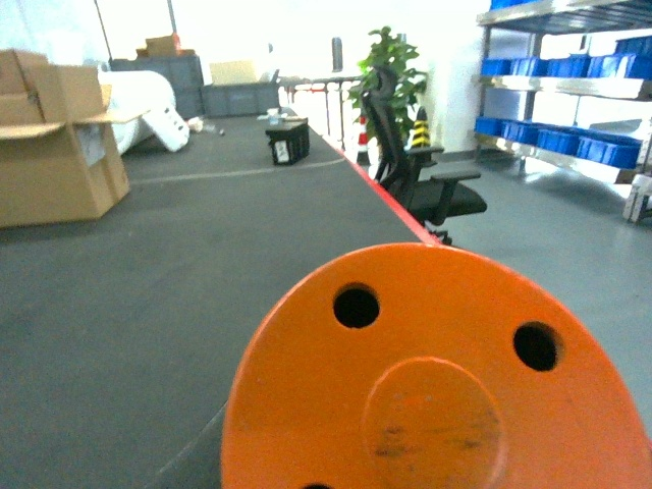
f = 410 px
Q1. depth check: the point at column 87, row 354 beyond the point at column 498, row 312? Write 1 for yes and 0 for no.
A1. 1

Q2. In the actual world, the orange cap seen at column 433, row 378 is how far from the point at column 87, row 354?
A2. 62.4 cm

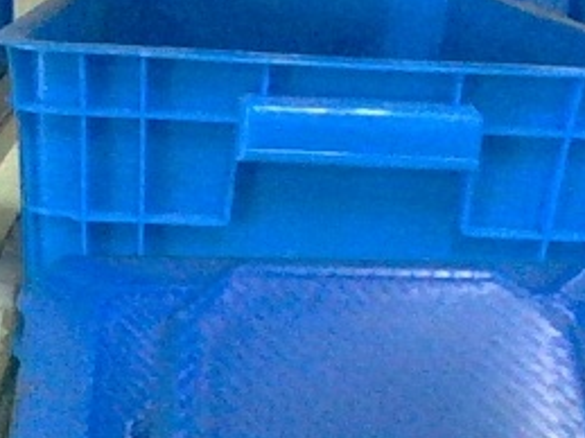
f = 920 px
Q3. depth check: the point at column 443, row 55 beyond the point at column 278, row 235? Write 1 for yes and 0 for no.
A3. 1

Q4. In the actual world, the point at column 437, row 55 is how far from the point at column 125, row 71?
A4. 48.0 cm

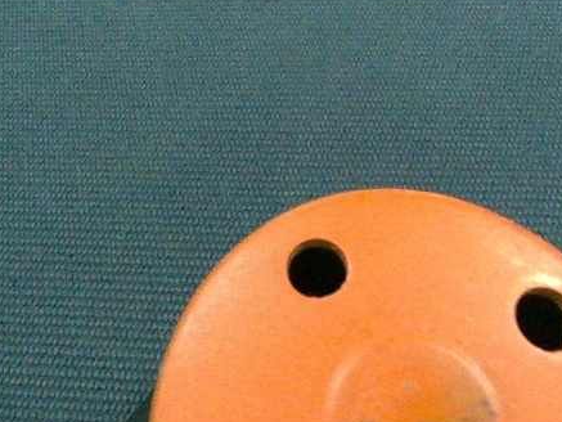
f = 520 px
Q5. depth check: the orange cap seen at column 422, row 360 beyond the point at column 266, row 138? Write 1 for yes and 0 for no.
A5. 0

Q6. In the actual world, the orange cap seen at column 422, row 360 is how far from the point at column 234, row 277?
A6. 2.7 cm

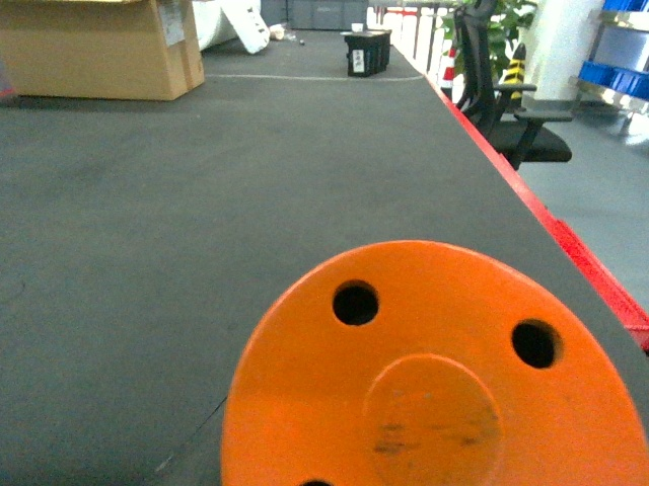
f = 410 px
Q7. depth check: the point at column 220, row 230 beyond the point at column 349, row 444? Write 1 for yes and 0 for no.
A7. 1

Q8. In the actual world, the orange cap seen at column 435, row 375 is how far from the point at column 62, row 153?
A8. 91.7 cm

